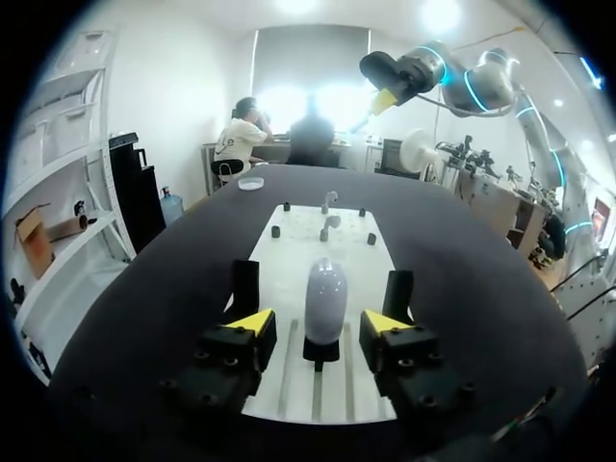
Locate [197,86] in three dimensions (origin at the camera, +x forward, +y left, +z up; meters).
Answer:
(1.523, 1.352, 1.695)

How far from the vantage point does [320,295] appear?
102 mm

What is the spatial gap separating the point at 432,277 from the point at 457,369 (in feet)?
0.380

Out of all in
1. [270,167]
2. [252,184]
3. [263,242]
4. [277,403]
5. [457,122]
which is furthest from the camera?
[457,122]

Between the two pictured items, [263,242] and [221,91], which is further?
[221,91]

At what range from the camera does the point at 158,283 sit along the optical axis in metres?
0.164

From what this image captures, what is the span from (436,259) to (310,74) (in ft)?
9.238

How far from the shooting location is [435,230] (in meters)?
0.308

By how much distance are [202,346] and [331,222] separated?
18.8cm

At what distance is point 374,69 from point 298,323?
39.7 cm

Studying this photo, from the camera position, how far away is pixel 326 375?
0.351 feet

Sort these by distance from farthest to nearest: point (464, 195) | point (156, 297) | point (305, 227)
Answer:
point (464, 195)
point (305, 227)
point (156, 297)

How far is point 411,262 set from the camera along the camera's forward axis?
228mm

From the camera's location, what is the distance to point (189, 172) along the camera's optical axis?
6.120 ft

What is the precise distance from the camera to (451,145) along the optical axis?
186.2 centimetres

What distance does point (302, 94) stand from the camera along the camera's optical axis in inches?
86.81

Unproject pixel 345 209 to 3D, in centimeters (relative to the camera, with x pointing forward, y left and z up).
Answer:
(33.8, -4.7, 4.4)

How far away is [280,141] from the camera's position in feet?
6.370

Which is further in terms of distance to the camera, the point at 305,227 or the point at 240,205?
the point at 240,205

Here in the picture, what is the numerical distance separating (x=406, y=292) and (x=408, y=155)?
1.361 m

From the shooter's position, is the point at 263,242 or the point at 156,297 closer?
the point at 156,297

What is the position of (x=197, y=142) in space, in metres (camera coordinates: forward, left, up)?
(1.872, 1.380, 1.072)

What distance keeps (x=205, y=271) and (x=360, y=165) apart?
7.956ft
